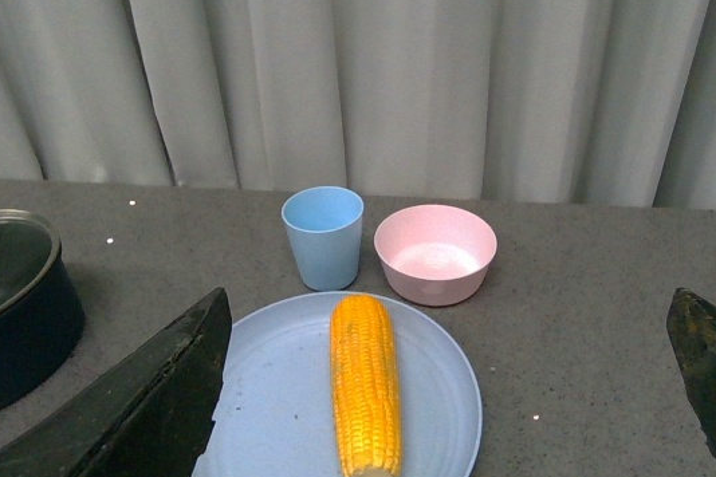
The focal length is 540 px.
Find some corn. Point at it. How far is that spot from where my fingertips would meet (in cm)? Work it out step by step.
Where the fingertips would meet: pixel (437, 301), depth ≈ 10.0 cm
Corn: pixel (365, 393), depth ≈ 37.0 cm
Forward = object depth − fingertip depth = 37.0 − 10.0 = 27.0 cm
Right of the fingertips ≈ -2.9 cm
Down from the fingertips ≈ 12.5 cm
Total distance = √(forward² + right² + down²) = √(27.0² + (-2.9)² + 12.5²) = 29.9 cm
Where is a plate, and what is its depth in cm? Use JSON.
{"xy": [274, 449], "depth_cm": 38.2}
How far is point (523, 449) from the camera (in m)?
0.386
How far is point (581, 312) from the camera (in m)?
0.506
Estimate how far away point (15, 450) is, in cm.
6.2
